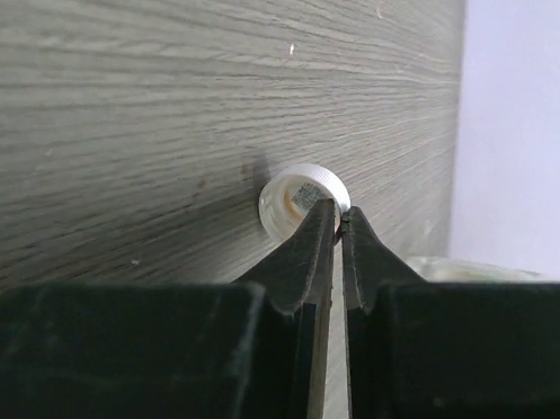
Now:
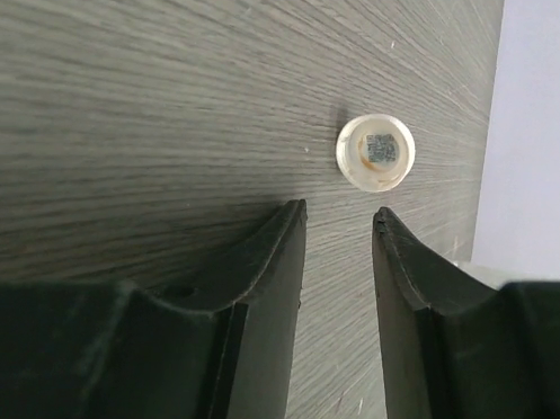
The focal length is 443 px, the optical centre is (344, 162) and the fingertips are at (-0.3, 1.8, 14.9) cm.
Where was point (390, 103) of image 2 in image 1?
[299, 125]
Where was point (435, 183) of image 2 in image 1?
[389, 181]
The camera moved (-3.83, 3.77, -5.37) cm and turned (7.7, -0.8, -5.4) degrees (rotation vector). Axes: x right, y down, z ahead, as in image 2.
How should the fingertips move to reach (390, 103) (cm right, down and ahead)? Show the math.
Match in image 1: (299, 125)
Lens distortion: small
With the camera's turn undone = (299, 125) rotated by (-7.7, 0.8, 5.4) degrees = (306, 181)
Disparity in x = 306 - 390 = -84 px
Pixels from centre = 306 - 344 = -38 px
Depth = (focal length * move right - pixels from centre * move ahead) / disparity = (443 * (-3.83) - (-38) * (-5.37)) / (-84) = (-1696.69 - 204.06) / (-84) = -1900.75 / (-84) = 22.6 cm
Right of the camera = (x - centre x) * depth / focal length = (390 - 344) * 22.6 / 443 = 2.3 cm
Down from the camera = (y - centre y) * depth / focal length = (103 - 162) * 22.6 / 443 = -3.0 cm
Offset = (right, down, depth) - fingertips = (2.3, -3.0, 22.6) - (-0.3, 1.8, 14.9) = (2.6, -4.8, 7.7) cm
If I closed now, would that point be between the fingertips? no
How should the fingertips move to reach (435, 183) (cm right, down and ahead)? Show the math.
Match in image 1: (389, 181)
Lens distortion: small
With the camera's turn undone = (389, 181) rotated by (-7.7, 0.8, 5.4) degrees = (391, 246)
Disparity in y = 246 - 183 = 63 px
Pixels from centre = 246 - 162 = 84 px
Depth = (focal length * move down - pixels from centre * move ahead) / disparity = (443 * 3.77 - 84 * (-5.37)) / 63 = (1670.11 - (-451.08)) / 63 = 2121.19 / 63 = 33.7 cm
Right of the camera = (x - centre x) * depth / focal length = (435 - 344) * 33.7 / 443 = 6.9 cm
Down from the camera = (y - centre y) * depth / focal length = (183 - 162) * 33.7 / 443 = 1.6 cm
Offset = (right, down, depth) - fingertips = (6.9, 1.6, 33.7) - (-0.3, 1.8, 14.9) = (7.2, -0.2, 18.8) cm
If I closed now, would that point be between the fingertips? no
